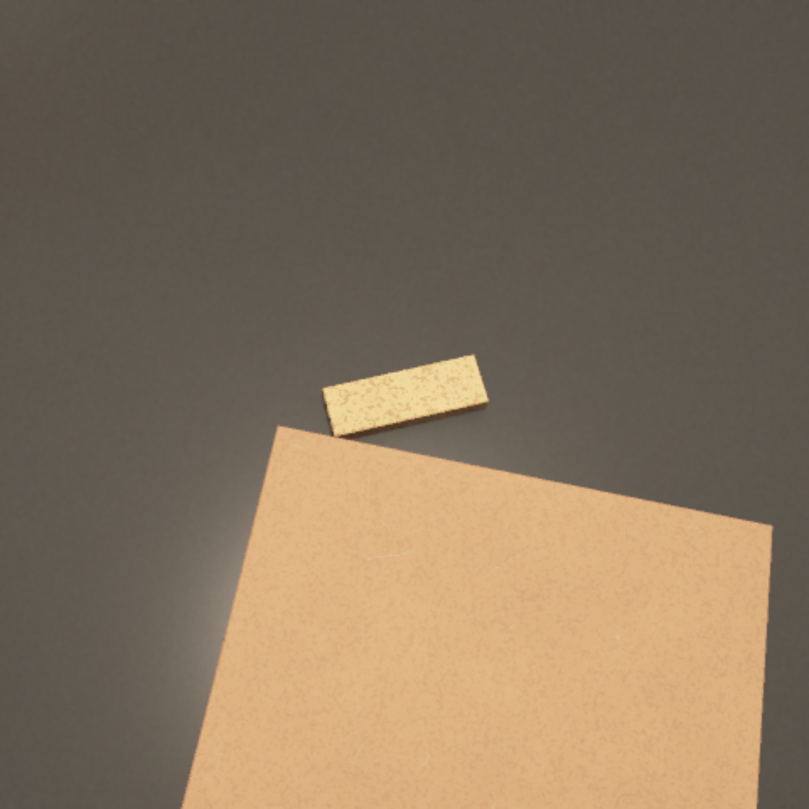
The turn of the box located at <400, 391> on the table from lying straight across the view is 15 degrees.
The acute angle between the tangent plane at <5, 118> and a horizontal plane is 0 degrees.
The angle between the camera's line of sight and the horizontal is 69 degrees.
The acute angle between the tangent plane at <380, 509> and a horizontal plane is 0 degrees.
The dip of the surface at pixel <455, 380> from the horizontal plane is 0 degrees.
